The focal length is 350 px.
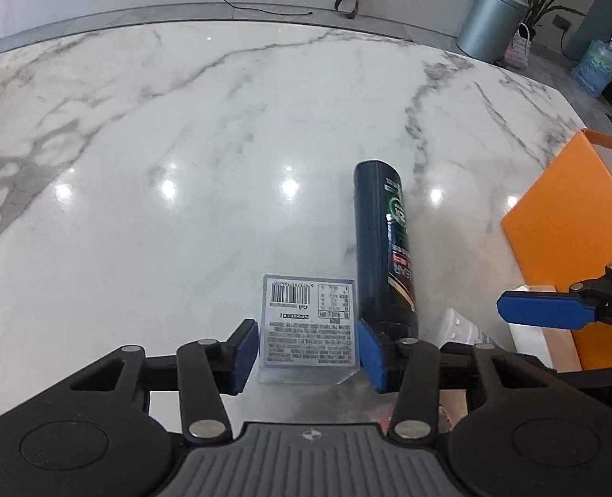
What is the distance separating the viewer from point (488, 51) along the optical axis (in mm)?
1338

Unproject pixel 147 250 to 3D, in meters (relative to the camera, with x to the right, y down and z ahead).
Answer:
(-0.105, 0.002, 0.214)

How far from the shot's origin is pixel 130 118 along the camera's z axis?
27.2cm

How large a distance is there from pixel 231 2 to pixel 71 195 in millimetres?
1514

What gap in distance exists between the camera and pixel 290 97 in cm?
31.4

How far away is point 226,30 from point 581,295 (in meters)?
0.453

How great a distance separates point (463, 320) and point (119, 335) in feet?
0.683

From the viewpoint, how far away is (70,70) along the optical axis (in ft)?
0.993

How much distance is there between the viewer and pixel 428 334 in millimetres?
215

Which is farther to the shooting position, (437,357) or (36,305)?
(36,305)

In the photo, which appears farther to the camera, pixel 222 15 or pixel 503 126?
pixel 222 15

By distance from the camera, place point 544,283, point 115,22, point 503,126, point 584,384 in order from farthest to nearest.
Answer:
1. point 115,22
2. point 503,126
3. point 544,283
4. point 584,384

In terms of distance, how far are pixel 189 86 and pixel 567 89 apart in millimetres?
2333

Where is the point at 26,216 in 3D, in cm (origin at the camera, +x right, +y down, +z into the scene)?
(-22.0, -2.4, 20.9)

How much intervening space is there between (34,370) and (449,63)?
1.888 feet

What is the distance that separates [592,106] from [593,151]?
2.356 m

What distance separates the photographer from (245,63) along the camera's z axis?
0.335 m

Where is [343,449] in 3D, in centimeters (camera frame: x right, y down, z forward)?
(0.7, 3.7, 5.6)

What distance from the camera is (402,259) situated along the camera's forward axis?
0.663 ft

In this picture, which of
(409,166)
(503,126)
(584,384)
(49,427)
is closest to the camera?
(49,427)

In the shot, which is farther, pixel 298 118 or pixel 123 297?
pixel 298 118

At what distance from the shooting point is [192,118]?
281 mm

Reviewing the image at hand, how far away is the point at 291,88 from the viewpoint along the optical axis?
0.322 meters
